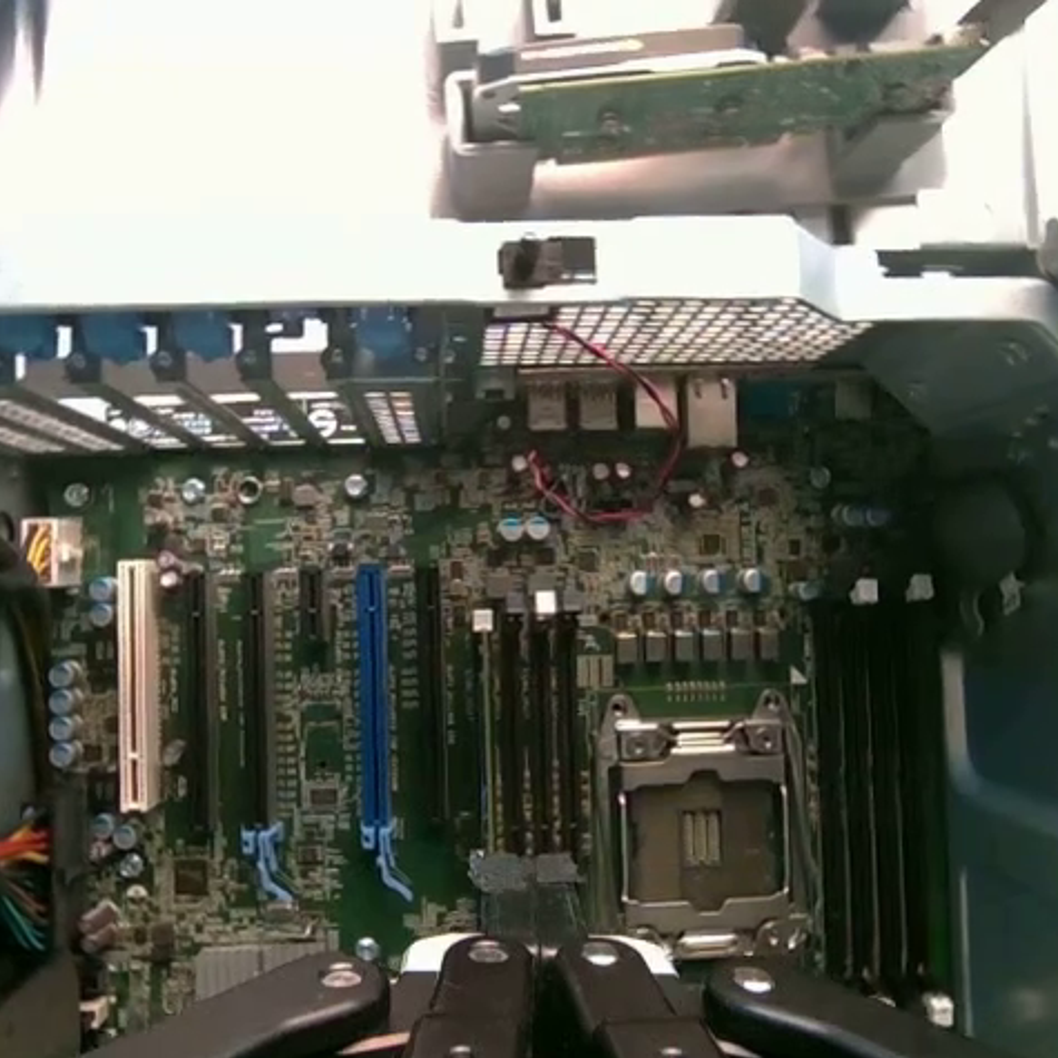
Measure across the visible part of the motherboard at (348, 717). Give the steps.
Actual size ≈ 27.4 cm
Edge pixels: (53, 752), (814, 663)
Size in pixels = √((814 - 53)² + (752 - 663)²) = 766 px
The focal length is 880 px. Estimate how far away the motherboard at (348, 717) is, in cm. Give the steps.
Distance from the camera = focal length · actual size / size in pixels = 880 · 27.4 / 766 = 31.5 cm
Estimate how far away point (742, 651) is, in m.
0.32
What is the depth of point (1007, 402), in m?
0.24
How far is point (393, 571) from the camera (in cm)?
31.9
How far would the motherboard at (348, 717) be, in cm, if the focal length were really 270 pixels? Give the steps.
Distance from the camera = focal length · actual size / size in pixels = 270 · 27.4 / 766 = 9.7 cm
